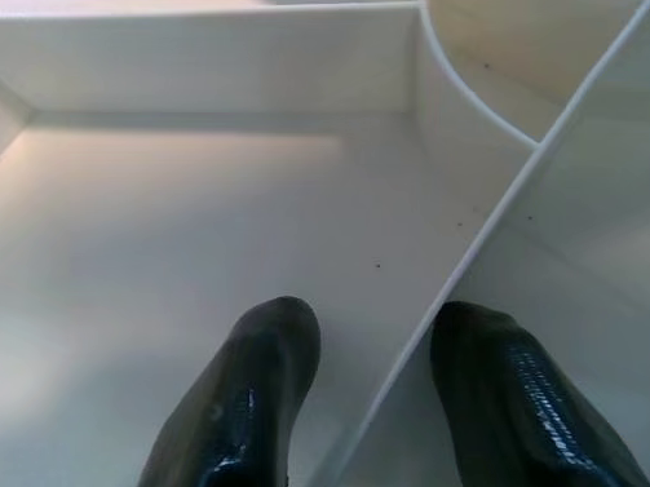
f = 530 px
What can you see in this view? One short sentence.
Two dark, glossy rounded fingertips over a pale, divided tray with a few tiny dark specks.

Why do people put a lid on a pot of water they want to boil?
To heat it faster

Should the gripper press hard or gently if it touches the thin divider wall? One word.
Gently

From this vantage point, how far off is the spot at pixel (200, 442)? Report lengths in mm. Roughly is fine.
61 millimetres.

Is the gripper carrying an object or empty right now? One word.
Empty

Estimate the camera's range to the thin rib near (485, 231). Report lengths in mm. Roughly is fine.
89 millimetres.

